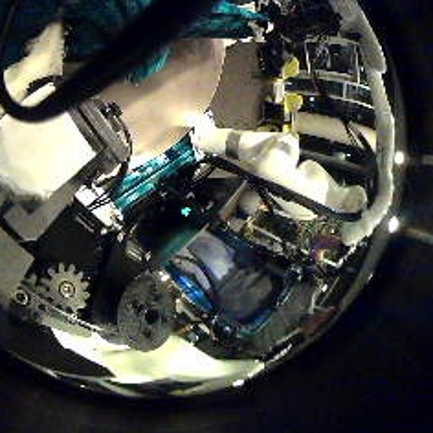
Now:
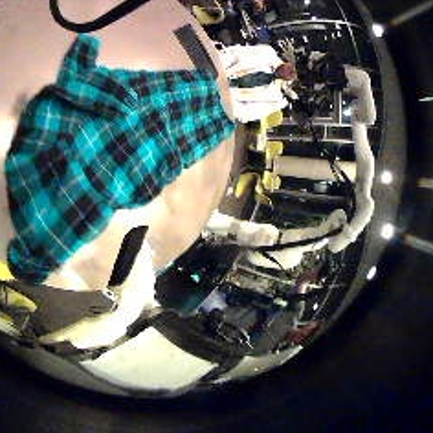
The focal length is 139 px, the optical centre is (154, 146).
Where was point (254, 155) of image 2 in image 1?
[271, 106]
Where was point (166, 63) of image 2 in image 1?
out of view
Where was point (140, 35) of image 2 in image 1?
out of view
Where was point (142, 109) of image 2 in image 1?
out of view
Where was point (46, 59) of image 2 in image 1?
out of view
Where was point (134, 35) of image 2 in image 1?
out of view
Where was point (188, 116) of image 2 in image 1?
out of view
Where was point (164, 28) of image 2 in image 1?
out of view
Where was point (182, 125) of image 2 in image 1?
out of view
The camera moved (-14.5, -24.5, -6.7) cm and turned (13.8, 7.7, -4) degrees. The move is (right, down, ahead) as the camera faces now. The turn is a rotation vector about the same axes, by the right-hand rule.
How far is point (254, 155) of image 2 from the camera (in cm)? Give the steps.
In image 1: (271, 106)
Lens distortion: too large to triangulate
Depth ≈ 289.2 cm
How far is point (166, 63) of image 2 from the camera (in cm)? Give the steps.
In image 1: out of view, so can't triangulate
Depth ≈ 31.8 cm
